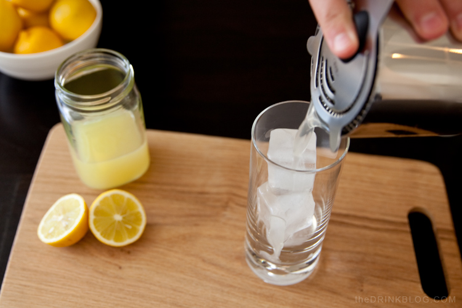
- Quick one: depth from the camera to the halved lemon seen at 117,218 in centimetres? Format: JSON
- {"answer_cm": 62.0}
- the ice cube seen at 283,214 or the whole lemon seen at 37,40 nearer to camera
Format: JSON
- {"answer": "ice cube"}
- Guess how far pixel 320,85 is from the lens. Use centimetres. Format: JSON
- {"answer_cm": 48.5}
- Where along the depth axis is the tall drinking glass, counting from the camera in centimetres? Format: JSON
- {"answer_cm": 53.3}
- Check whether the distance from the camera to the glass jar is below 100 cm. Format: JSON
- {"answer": true}
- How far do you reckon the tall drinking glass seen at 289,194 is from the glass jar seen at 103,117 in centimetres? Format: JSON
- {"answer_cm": 19.0}
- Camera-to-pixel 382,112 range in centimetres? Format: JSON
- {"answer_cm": 45.8}
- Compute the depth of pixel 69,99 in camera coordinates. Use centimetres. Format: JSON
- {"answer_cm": 59.1}
